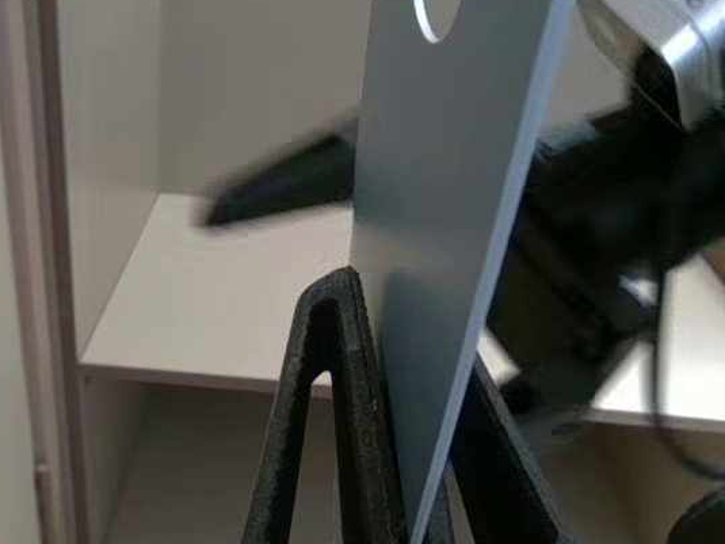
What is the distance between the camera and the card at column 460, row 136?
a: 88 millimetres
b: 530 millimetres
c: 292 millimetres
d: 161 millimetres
a: 88 millimetres
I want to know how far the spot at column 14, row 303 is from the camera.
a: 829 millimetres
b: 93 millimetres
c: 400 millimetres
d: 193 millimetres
a: 829 millimetres
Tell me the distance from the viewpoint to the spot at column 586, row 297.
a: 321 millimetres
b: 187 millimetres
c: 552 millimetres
a: 321 millimetres
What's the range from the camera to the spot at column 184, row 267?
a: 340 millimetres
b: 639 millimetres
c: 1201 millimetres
c: 1201 millimetres
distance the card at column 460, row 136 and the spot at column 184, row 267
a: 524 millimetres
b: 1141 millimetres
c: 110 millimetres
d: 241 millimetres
b: 1141 millimetres
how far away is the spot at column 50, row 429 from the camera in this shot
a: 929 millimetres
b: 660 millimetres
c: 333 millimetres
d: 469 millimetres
a: 929 millimetres
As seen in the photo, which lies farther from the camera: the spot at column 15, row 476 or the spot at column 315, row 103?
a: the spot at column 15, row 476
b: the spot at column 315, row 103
b: the spot at column 315, row 103
